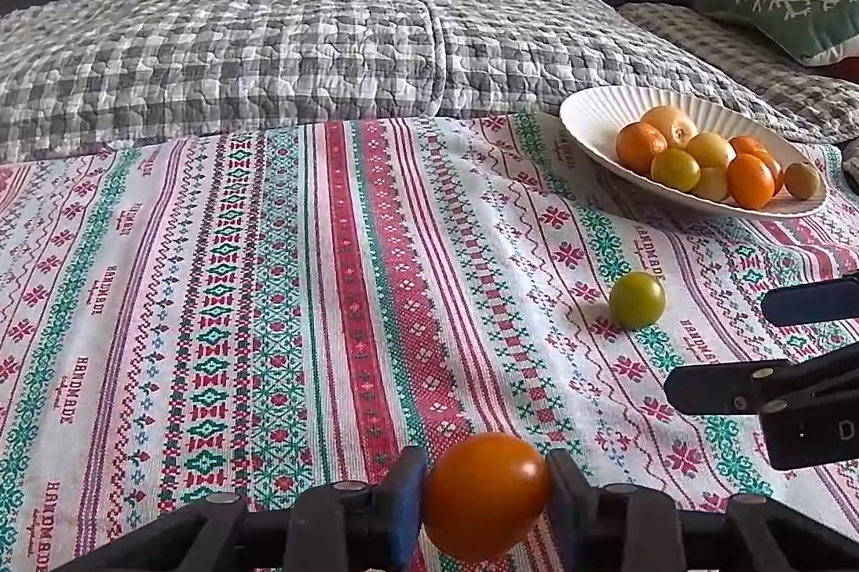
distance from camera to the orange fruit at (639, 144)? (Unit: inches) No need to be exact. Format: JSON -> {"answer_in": 15}
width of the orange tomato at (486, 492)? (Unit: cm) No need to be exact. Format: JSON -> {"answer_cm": 3}
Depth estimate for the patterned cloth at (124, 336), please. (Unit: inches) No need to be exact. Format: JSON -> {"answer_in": 9}
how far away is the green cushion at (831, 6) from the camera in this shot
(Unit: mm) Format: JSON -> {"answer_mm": 541}
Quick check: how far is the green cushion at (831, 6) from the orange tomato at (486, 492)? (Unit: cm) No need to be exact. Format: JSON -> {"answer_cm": 73}
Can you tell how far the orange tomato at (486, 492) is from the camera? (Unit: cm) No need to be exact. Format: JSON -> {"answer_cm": 13}
